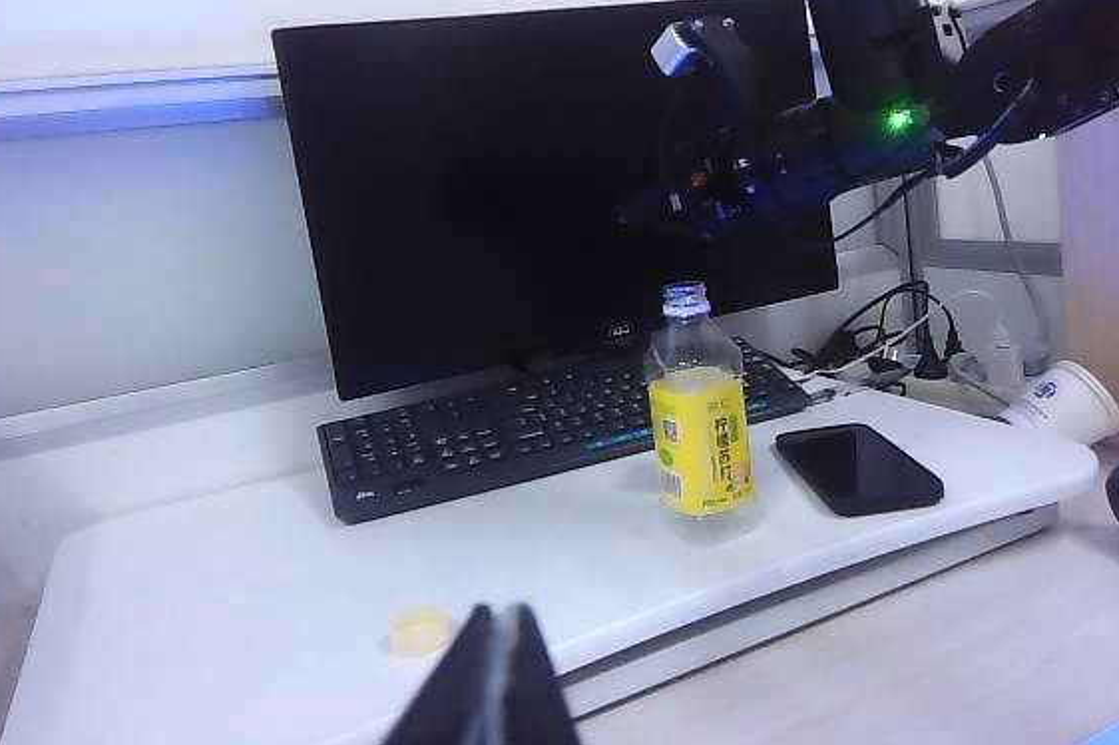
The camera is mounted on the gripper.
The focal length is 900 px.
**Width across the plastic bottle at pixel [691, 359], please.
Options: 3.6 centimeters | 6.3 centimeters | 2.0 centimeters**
6.3 centimeters

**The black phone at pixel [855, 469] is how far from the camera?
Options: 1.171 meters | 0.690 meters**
0.690 meters

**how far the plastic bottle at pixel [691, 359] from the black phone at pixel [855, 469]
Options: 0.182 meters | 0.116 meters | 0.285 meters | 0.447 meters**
0.182 meters

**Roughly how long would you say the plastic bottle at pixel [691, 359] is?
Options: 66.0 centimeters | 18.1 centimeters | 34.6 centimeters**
18.1 centimeters

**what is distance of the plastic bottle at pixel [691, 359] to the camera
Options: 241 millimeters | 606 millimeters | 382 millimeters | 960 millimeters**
606 millimeters

